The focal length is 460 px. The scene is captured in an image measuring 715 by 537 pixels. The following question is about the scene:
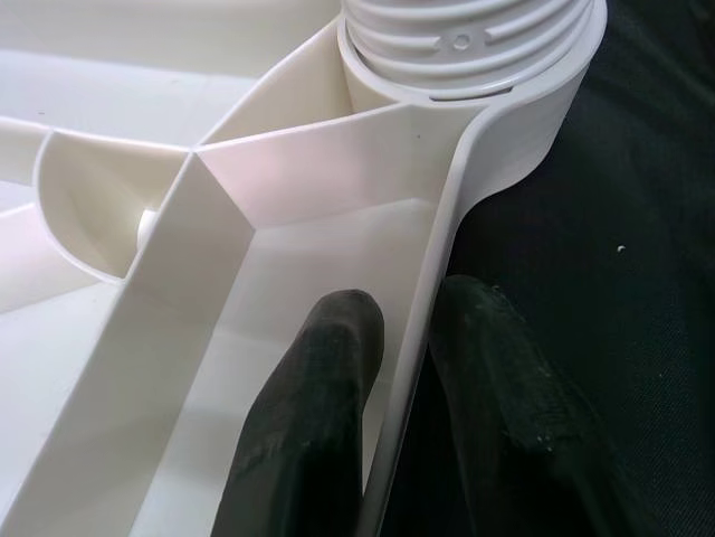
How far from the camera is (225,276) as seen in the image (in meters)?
0.14

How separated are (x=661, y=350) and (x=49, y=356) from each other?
0.566 feet

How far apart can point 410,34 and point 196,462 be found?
0.374ft

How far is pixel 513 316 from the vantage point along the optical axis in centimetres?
7.6

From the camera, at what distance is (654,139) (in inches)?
5.08

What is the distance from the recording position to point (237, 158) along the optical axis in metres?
0.12

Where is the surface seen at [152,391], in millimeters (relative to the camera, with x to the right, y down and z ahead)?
(-52, 30, 113)

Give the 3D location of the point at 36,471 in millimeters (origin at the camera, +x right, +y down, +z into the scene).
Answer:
(-62, 38, 87)

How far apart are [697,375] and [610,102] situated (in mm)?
82

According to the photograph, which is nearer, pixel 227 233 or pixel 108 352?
pixel 108 352

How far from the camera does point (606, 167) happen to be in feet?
0.42

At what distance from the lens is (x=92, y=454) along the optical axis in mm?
98

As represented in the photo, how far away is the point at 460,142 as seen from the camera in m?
0.10

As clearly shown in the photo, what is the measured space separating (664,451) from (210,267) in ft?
0.39

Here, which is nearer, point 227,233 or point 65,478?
point 65,478

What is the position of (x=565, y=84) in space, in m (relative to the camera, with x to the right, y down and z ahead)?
(0.045, -0.041, 0.098)

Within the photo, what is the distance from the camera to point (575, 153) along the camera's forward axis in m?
0.13

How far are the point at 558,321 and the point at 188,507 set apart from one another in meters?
0.10

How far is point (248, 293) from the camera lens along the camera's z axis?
13.7cm

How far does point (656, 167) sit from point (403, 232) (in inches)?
2.85

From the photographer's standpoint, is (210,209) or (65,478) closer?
(65,478)
